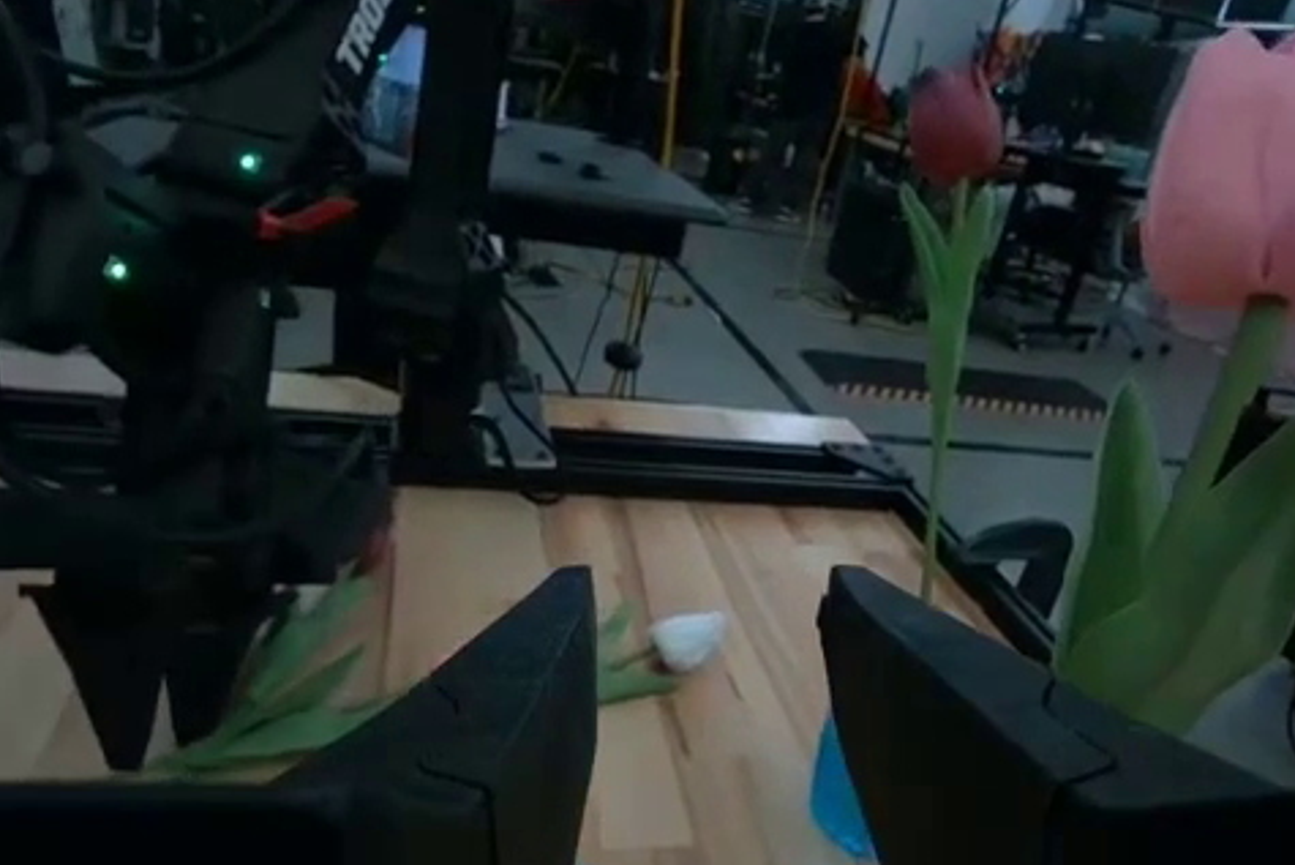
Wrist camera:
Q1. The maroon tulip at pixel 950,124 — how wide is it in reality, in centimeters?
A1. 3.6 cm

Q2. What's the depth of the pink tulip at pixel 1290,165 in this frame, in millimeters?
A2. 121 mm

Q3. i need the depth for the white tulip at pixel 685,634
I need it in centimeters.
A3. 47.1 cm

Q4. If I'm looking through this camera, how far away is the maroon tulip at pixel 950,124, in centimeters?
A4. 34.7 cm

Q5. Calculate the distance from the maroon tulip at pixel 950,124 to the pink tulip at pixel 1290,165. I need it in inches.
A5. 9.7 in

